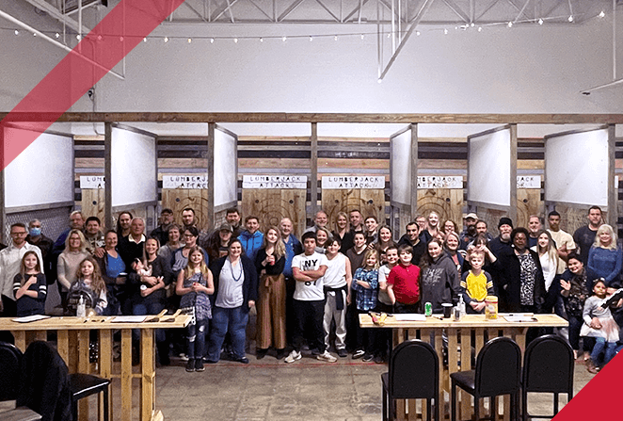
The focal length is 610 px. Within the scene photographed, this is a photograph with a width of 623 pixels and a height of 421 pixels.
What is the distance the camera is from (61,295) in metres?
6.58

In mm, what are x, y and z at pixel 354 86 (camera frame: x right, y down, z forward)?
(747, -2163, 10523)

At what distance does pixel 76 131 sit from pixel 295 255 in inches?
204

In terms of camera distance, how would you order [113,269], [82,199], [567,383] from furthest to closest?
[82,199] → [113,269] → [567,383]

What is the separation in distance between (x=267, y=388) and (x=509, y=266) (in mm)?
2796

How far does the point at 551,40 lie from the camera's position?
34.0ft

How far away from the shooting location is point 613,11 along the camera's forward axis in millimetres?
9590

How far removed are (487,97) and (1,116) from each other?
746 cm

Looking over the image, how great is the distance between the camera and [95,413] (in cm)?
541

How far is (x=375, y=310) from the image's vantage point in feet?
21.0

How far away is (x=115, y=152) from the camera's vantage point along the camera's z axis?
750 centimetres

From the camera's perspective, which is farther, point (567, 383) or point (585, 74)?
point (585, 74)

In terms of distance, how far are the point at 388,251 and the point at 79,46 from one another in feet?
21.0

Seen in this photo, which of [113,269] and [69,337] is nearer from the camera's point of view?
[69,337]

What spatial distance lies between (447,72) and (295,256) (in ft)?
17.4

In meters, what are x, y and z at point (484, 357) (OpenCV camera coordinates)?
(1.23, 1.04, 4.33)

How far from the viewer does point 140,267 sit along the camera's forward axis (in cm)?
643

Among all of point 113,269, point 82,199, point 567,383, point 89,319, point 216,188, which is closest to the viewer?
point 567,383

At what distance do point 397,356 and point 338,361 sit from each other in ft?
7.90

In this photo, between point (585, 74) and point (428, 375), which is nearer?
point (428, 375)

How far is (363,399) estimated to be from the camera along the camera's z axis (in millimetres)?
5559

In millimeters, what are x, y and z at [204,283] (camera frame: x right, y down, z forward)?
(-1100, 755, 6394)

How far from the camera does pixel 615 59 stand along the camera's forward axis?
1025 cm
